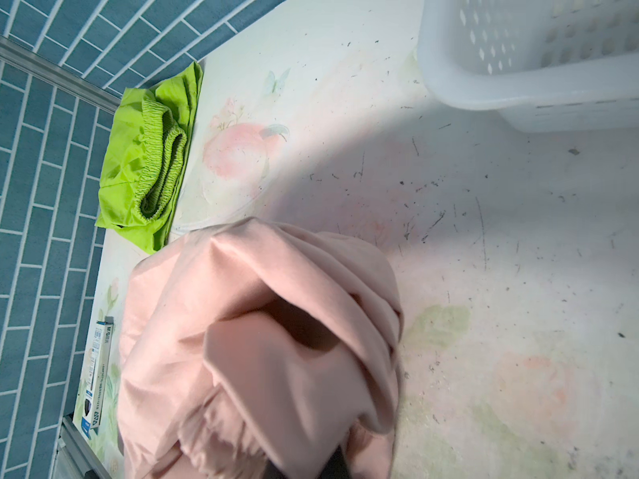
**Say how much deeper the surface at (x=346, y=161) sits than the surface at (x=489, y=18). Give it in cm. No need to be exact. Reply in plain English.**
The surface at (x=346, y=161) is more remote from the camera than the surface at (x=489, y=18) by 12cm.

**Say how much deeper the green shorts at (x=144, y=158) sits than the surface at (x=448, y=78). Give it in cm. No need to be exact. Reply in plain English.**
The green shorts at (x=144, y=158) is more remote from the camera than the surface at (x=448, y=78) by 34cm.

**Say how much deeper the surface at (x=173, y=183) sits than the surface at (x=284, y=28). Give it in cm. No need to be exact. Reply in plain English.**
The surface at (x=173, y=183) is more remote from the camera than the surface at (x=284, y=28) by 8cm.

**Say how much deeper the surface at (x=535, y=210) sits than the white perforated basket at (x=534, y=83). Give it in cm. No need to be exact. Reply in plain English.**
The surface at (x=535, y=210) is more remote from the camera than the white perforated basket at (x=534, y=83) by 8cm.

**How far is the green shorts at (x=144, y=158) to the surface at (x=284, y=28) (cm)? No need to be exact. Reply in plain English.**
The vector from the green shorts at (x=144, y=158) to the surface at (x=284, y=28) has a length of 31cm.

